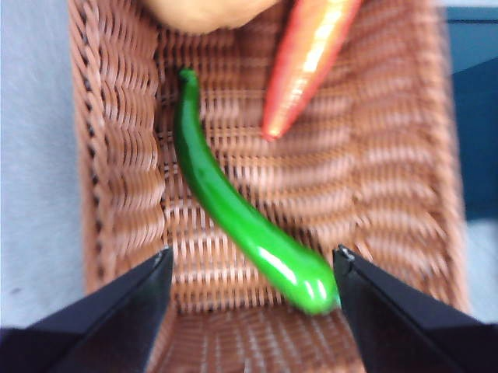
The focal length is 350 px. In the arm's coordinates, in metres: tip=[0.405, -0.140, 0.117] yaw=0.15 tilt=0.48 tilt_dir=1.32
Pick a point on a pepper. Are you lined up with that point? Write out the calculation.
Pepper: at (242, 214)
Going straight down, the gripper lands at: (230, 244)
Gap right in the picture ≈ 0.006 m
Gap up in the picture ≈ 0.016 m
Picture right, in the arm's axes = (cos(yaw), sin(yaw)) = (cos(0.15), sin(0.15)) = (0.989, 0.149)
Picture up, in the arm's axes = (-sin(yaw), cos(yaw)) = (-0.149, 0.989)
Move = gap right × picture right + gap up × picture up = 0.006 × (0.989, 0.149) + 0.016 × (-0.149, 0.989) = (0.004, 0.017) m
Target = tip + move = (0.405, -0.140) + (0.004, 0.017) = (0.409, -0.123) m
Length of the move = √(0.004² + 0.017²) = 0.017 m
Lined up (within 0.02 m)? 0.017 < 0.02, so yes
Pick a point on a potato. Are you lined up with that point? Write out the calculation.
Potato: at (206, 12)
Going straight down, the gripper lands at: (230, 244)
Gap right in the picture ≈ -0.015 m
Gap up in the picture ≈ 0.123 m
Picture right, in the arm's axes = (cos(yaw), sin(yaw)) = (cos(0.15), sin(0.15)) = (0.989, 0.149)
Picture up, in the arm's axes = (-sin(yaw), cos(yaw)) = (-0.149, 0.989)
Move = gap right × picture right + gap up × picture up = -0.015 × (0.989, 0.149) + 0.123 × (-0.149, 0.989) = (-0.033, 0.119) m
Target = tip + move = (0.405, -0.140) + (-0.033, 0.119) = (0.372, -0.021) m
Length of the move = √((-0.033)² + 0.119²) = 0.123 m
Lined up (within 0.02 m)? 0.123 ≥ 0.02, so no
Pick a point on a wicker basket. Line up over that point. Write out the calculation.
Wicker basket: at (117, 195)
Going straight down, the gripper lands at: (230, 244)
Gap right in the picture ≈ -0.056 m
Gap up in the picture ≈ 0.026 m
Picture right, in the arm's axes = (cos(yaw), sin(yaw)) = (cos(0.15), sin(0.15)) = (0.989, 0.149)
Picture up, in the arm's axes = (-sin(yaw), cos(yaw)) = (-0.149, 0.989)
Move = gap right × picture right + gap up × picture up = -0.056 × (0.989, 0.149) + 0.026 × (-0.149, 0.989) = (-0.059, 0.017) m
Target = tip + move = (0.405, -0.140) + (-0.059, 0.017) = (0.346, -0.123) m
Length of the move = √((-0.059)² + 0.017²) = 0.061 m
Lined up to begin with (within 0.02 m)? 0.061 ≥ 0.02, so no
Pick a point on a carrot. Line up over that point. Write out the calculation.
Carrot: at (307, 65)
Going straight down, the gripper lands at: (230, 244)
Gap right in the picture ≈ 0.045 m
Gap up in the picture ≈ 0.103 m
Picture right, in the arm's axes = (cos(yaw), sin(yaw)) = (cos(0.15), sin(0.15)) = (0.989, 0.149)
Picture up, in the arm's axes = (-sin(yaw), cos(yaw)) = (-0.149, 0.989)
Move = gap right × picture right + gap up × picture up = 0.045 × (0.989, 0.149) + 0.103 × (-0.149, 0.989) = (0.029, 0.109) m
Target = tip + move = (0.405, -0.140) + (0.029, 0.109) = (0.434, -0.031) m
Length of the move = √(0.029² + 0.109²) = 0.113 m
Lined up to begin with (within 0.02 m)? 0.113 ≥ 0.02, so no
